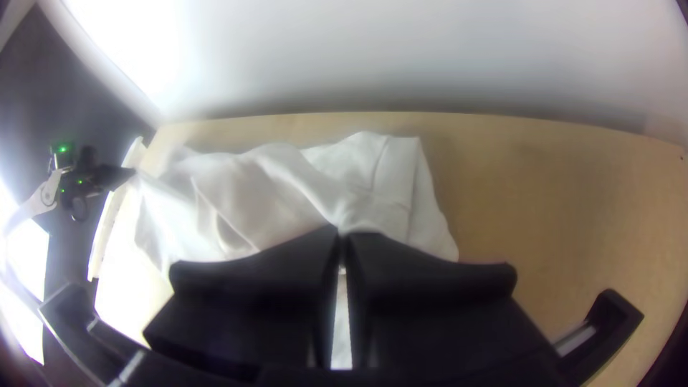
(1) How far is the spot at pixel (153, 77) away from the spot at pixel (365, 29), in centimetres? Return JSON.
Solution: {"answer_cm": 76.2}
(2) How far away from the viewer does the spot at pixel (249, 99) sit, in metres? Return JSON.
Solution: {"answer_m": 0.570}
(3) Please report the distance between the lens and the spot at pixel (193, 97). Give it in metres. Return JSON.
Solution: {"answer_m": 0.656}
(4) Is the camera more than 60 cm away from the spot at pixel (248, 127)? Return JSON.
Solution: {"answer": false}
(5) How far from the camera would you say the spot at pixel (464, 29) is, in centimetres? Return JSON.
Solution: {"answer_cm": 25.2}
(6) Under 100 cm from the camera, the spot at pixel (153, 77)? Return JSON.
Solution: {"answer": true}
